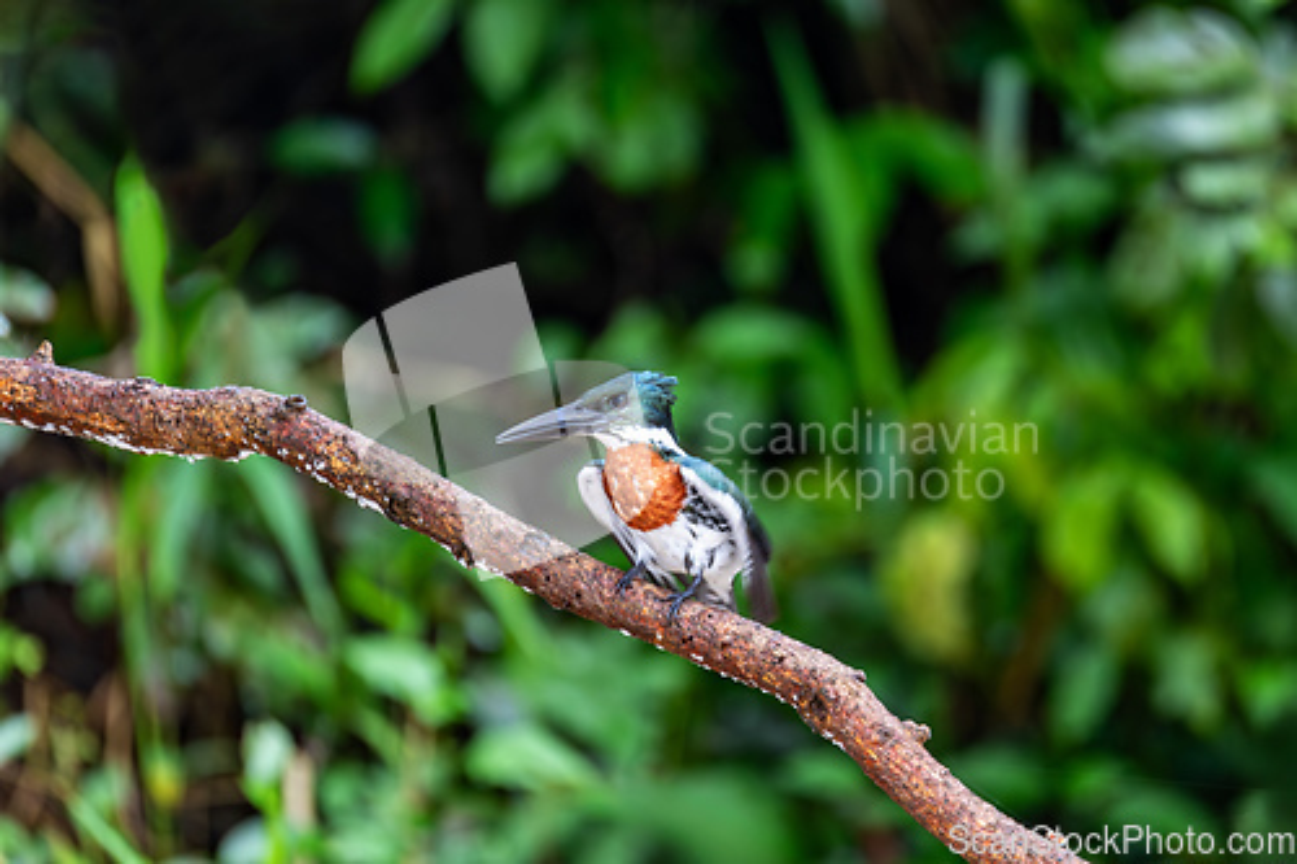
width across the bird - 5.8cm
